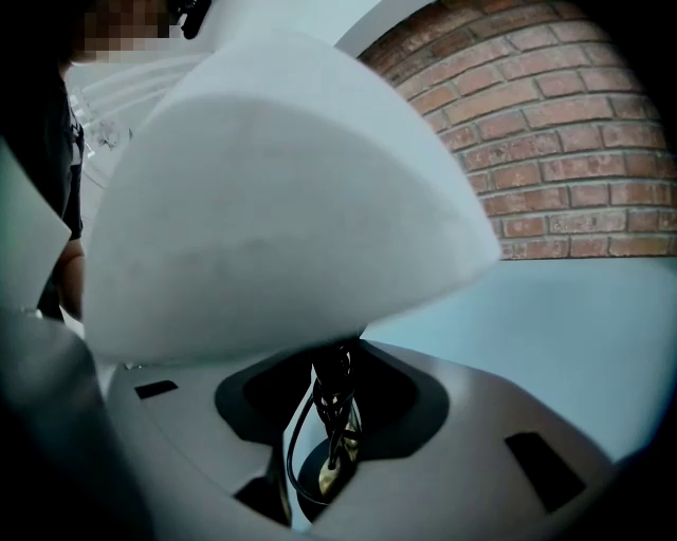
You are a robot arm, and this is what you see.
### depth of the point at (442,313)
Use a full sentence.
The range from the camera to the point at (442,313) is 29.3 centimeters.

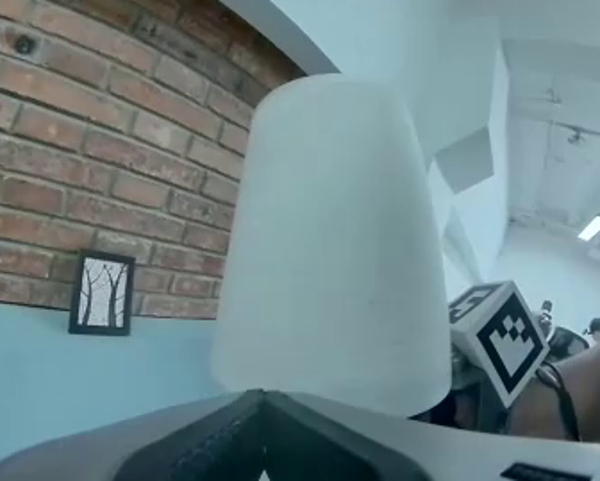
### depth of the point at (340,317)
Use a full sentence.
The range from the camera to the point at (340,317) is 11.1 centimeters.

